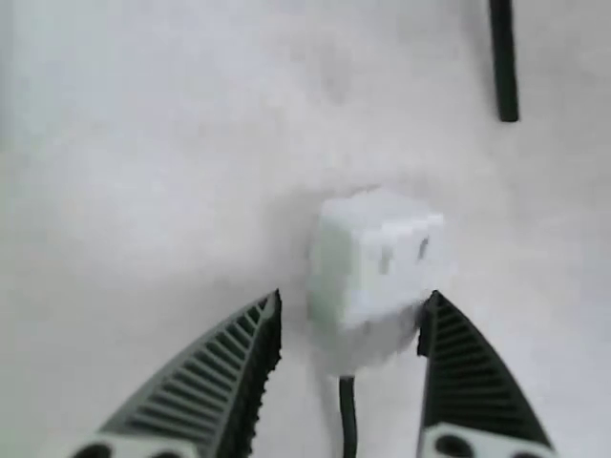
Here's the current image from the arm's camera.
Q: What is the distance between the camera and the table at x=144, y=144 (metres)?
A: Maybe 0.10 m.
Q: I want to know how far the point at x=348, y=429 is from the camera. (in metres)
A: That's 0.16 m.
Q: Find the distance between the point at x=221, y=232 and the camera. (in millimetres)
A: Looks like 117 mm.
